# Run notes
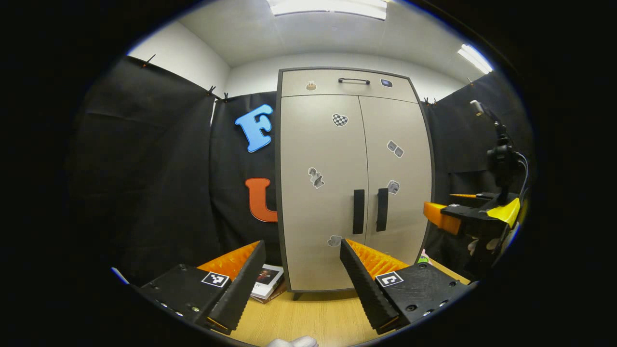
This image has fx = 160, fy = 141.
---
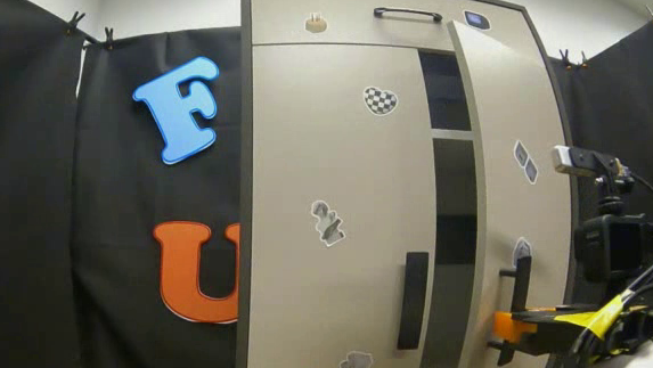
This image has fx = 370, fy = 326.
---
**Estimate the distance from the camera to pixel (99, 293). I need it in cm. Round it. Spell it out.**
Seventy-eight centimetres.

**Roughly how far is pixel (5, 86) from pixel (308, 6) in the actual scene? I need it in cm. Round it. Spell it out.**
Sixty-seven centimetres.

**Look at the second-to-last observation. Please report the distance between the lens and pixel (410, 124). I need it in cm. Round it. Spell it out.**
Forty-two centimetres.

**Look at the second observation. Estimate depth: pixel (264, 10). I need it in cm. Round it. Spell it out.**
Fifty-one centimetres.

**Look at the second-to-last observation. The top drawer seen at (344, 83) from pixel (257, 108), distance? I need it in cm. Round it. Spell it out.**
Sixty-six centimetres.

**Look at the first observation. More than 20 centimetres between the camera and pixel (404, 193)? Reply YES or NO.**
YES.

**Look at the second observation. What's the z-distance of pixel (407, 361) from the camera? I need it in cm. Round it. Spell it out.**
Forty-five centimetres.

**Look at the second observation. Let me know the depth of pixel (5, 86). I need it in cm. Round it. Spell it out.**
Fifty-five centimetres.

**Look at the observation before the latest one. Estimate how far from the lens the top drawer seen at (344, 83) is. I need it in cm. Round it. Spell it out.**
Forty-two centimetres.

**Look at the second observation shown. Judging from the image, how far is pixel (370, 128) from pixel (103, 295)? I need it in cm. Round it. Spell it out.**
Eighty-one centimetres.

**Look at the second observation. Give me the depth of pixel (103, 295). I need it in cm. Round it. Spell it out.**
Seventy-eight centimetres.

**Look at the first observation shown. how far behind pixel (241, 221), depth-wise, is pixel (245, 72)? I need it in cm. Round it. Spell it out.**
Thirty-nine centimetres.

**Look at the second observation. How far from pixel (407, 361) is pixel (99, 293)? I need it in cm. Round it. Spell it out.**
Seventy-nine centimetres.

